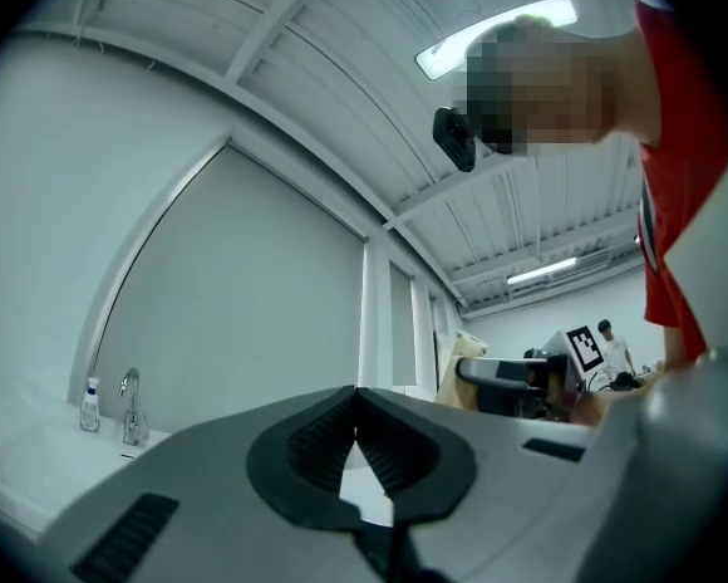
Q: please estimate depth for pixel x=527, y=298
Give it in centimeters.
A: 319.5 centimeters.
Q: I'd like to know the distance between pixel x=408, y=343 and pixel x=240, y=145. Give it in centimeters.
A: 240.8 centimeters.
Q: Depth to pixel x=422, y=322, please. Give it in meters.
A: 2.292 meters.
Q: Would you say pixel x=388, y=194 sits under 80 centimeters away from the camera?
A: No.
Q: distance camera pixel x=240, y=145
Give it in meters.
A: 0.999 meters.
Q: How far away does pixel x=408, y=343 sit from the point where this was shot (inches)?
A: 82.3 inches.
